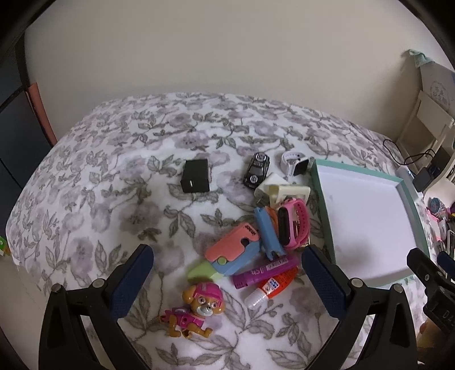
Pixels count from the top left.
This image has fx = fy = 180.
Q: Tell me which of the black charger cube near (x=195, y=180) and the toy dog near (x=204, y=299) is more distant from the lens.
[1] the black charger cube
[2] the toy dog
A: [1]
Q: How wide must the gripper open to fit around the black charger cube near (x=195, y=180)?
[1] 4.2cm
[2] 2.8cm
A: [1]
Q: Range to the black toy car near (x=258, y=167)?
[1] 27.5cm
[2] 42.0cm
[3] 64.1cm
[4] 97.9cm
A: [1]
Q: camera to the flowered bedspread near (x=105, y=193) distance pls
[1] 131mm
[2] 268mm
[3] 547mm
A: [2]
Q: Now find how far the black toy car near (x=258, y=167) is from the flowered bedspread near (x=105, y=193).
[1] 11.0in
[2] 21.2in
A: [1]
